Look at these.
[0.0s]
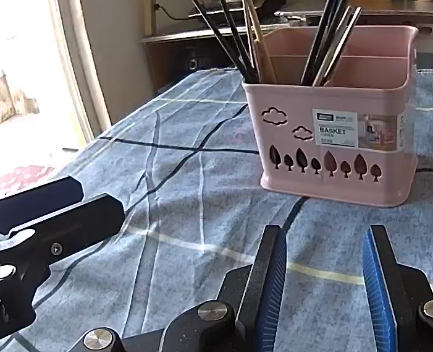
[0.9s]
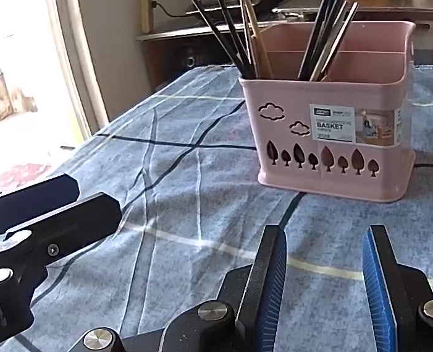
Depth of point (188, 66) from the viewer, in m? 1.670 meters.
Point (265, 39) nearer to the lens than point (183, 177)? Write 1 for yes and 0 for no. 1
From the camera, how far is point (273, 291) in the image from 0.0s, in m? 0.098 meters.
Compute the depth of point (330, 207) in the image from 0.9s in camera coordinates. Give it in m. 0.318 meters.
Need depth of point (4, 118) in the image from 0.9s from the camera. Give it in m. 3.686 meters.
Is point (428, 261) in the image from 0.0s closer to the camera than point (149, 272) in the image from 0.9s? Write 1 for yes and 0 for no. 1
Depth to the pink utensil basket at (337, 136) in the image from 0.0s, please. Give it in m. 0.304 meters.
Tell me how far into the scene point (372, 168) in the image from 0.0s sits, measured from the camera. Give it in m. 0.303 meters.
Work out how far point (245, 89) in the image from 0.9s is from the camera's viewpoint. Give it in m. 0.334 meters.
